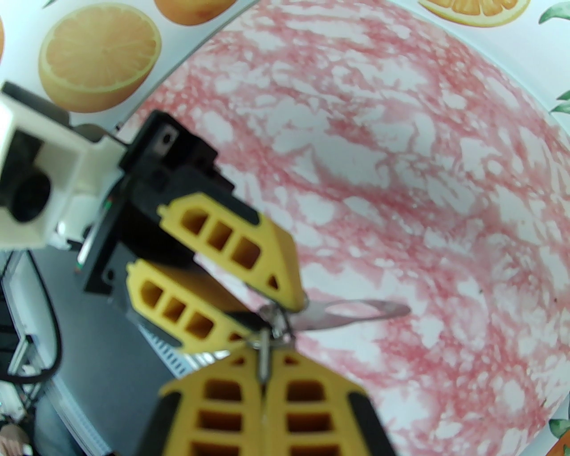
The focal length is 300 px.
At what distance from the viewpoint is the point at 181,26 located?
0.583 metres

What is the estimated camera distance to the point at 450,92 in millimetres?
410

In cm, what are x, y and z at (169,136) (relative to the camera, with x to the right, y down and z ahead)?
(-4.7, -3.8, 13.6)

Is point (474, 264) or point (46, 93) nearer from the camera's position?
point (474, 264)

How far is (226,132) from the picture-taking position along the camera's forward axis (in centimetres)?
50.0

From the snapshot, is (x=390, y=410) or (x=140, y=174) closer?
(x=140, y=174)

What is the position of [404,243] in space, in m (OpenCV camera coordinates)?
(0.191, 0.039, 0.384)

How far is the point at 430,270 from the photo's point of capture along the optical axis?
36.5cm

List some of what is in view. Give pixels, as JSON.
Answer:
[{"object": "dangling keys", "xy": [275, 325]}]

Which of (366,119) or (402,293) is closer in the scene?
(402,293)

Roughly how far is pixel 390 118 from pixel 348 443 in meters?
0.473

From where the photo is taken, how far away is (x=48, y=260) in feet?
1.859

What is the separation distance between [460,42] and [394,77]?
21.4 centimetres

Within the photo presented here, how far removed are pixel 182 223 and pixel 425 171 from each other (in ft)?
1.303

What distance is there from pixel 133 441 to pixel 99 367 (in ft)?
0.578

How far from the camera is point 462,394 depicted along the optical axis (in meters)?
0.300

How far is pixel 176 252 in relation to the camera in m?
0.155

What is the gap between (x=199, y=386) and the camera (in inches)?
2.48
